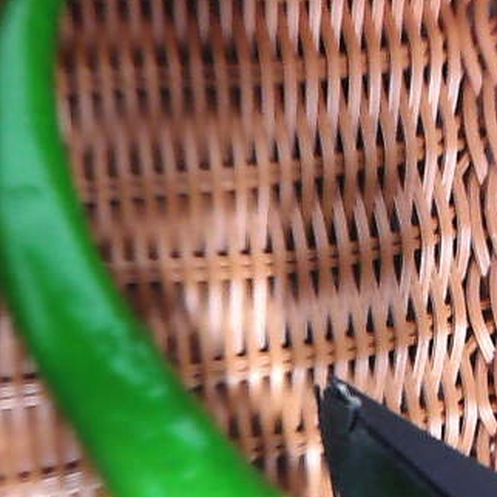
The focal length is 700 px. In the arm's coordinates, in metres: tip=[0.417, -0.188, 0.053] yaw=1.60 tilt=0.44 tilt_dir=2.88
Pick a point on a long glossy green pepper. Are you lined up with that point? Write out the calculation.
Long glossy green pepper: pixel (99, 352)
Spot straight below the gripper: (157, 403)
Gap right in the image ≈ -0.011 m
Gap up in the image ≈ 0.010 m
Image right, in the arm's axes = (cos(yaw), sin(yaw)) = (cos(1.60), sin(1.60)) = (-0.029, 1.000)
Image up, in the arm's axes = (-sin(yaw), cos(yaw)) = (-1.000, -0.029)
Move = gap right × image right + gap up × image up = -0.011 × (-0.029, 1.000) + 0.010 × (-1.000, -0.029) = (-0.010, -0.011) m
Target = tip + move = (0.417, -0.188) + (-0.010, -0.011) = (0.407, -0.199) m
Distance to move = √((-0.010)² + (-0.011)²) = 0.015 m
Lined up (within 0.02 m)? 0.015 < 0.02, so yes
